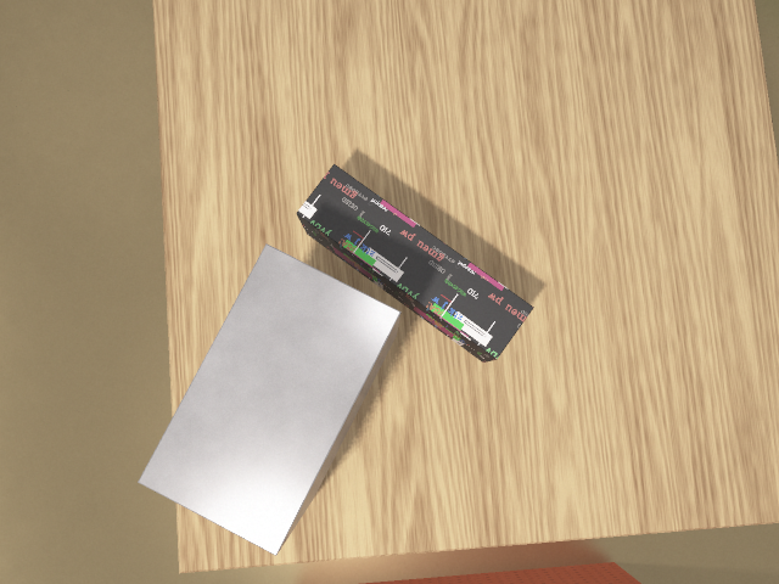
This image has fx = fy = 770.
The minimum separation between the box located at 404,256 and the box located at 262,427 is 3.0 centimetres.
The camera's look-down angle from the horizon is 83 deg.
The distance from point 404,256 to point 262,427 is 23.5 centimetres.
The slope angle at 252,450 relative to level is 0 deg.
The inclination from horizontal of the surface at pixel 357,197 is 0 deg.
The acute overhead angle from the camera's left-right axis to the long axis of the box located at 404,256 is 36 deg.
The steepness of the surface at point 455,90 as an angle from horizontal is 0 deg.
